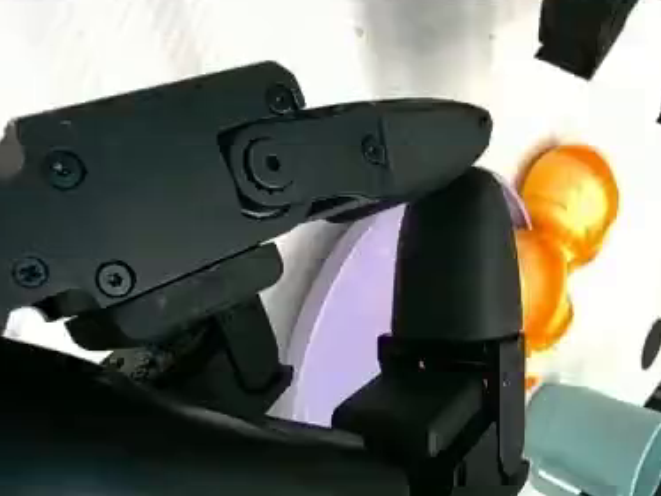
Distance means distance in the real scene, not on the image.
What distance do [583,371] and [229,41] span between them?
445 millimetres

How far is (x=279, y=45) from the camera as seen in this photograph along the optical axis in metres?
0.270

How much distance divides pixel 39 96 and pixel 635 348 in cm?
60.5

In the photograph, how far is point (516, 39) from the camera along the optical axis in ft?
1.252

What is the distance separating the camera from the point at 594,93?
46.4 centimetres

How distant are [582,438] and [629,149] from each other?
0.228m

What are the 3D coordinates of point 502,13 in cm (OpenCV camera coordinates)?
(9.0, -12.3, 36.8)

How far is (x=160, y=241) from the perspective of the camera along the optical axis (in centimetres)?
7.6

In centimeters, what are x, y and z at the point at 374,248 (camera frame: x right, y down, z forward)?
(2.1, 0.1, 32.5)

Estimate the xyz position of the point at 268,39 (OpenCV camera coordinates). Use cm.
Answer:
(-2.2, -7.5, 26.6)

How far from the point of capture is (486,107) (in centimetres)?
37.6

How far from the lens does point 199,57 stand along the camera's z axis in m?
0.248

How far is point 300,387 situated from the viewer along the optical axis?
0.292 metres

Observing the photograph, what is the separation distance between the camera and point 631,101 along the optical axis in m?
0.510

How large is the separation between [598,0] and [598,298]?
0.356 meters

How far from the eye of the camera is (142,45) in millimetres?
233
